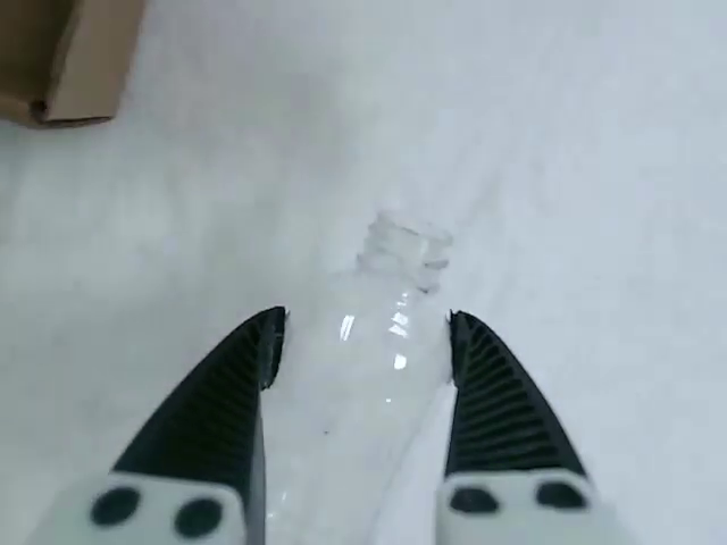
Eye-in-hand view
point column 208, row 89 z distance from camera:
16 centimetres
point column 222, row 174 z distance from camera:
17 centimetres
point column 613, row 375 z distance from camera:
21 centimetres
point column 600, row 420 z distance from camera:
21 centimetres
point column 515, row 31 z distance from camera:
17 centimetres
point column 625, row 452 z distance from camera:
22 centimetres
